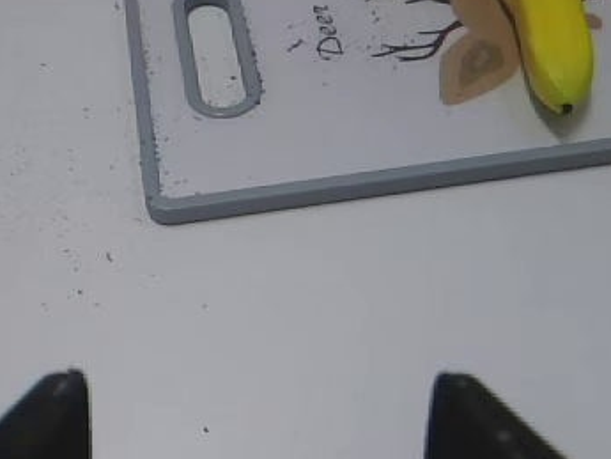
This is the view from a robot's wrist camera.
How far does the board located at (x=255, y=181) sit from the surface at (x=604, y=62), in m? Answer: 0.199
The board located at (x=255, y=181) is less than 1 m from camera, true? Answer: yes
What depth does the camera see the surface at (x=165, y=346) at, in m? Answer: 0.377
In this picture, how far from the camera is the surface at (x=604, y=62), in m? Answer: 0.475
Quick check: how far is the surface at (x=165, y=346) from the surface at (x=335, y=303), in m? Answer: 0.078
